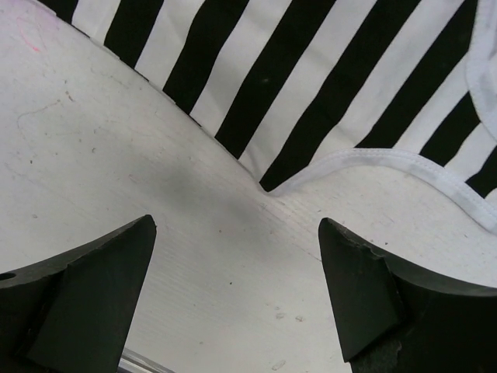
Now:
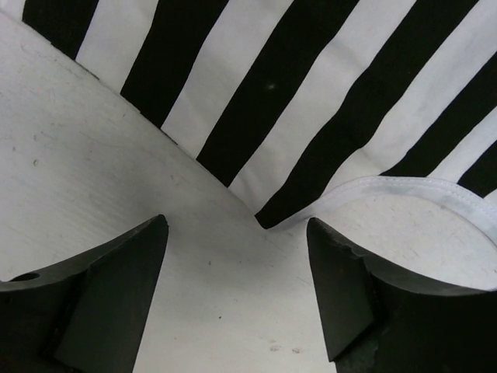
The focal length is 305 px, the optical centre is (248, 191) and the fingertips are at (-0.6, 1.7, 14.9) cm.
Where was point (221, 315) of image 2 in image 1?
[232, 281]
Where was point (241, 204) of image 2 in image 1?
[247, 173]
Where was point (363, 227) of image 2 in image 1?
[342, 196]
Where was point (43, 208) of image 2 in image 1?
[96, 186]
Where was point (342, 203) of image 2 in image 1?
[326, 171]
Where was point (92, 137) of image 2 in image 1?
[133, 129]
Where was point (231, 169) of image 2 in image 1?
[240, 144]
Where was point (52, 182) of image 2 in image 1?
[103, 165]
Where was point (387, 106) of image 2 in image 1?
[353, 92]
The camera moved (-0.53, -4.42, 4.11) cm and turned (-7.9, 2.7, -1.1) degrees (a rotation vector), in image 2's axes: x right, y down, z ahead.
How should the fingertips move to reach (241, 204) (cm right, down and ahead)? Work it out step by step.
Same point in image 1: (247, 173)
Lens distortion: small
With the camera's turn undone = (247, 173) rotated by (7.9, -2.7, 1.1) degrees = (233, 130)
Shift in y = 130 - 204 = -74 px
Pixels from centre = 130 - 191 = -61 px
Depth = (focal length * move down - pixels from centre * move ahead) / shift = (305 * (-4.42) - (-61) * 4.11) / (-74) = (-1348.1 - (-250.71)) / (-74) = -1097.39 / (-74) = 14.8 cm
Right of the camera = (x - centre x) * depth / focal length = (241 - 248) * 14.8 / 305 = -0.3 cm
Down from the camera = (y - centre y) * depth / focal length = (204 - 191) * 14.8 / 305 = 0.6 cm
Offset = (right, down, depth) - fingertips = (-0.3, 0.6, 14.8) - (-0.6, 1.7, 14.9) = (0.3, -1.1, -0.1) cm
Is that point where the fingertips would close? maybe
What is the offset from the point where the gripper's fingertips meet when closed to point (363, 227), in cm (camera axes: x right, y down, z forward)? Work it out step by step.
Same point in image 1: (342, 196)
Lens distortion: small
With the camera's turn undone = (342, 196) rotated by (7.9, -2.7, 1.1) degrees = (327, 156)
Shift in y = 156 - 227 = -71 px
Pixels from centre = 156 - 191 = -35 px
Depth = (focal length * move down - pixels from centre * move ahead) / shift = (305 * (-4.42) - (-35) * 4.11) / (-71) = (-1348.1 - (-143.85)) / (-71) = -1204.25 / (-71) = 17.0 cm
Right of the camera = (x - centre x) * depth / focal length = (363 - 248) * 17.0 / 305 = 6.4 cm
Down from the camera = (y - centre y) * depth / focal length = (227 - 191) * 17.0 / 305 = 2.0 cm
Offset = (right, down, depth) - fingertips = (6.4, 2.0, 17.0) - (-0.6, 1.7, 14.9) = (7.0, 0.3, 2.1) cm
Is that point where the fingertips would close? no
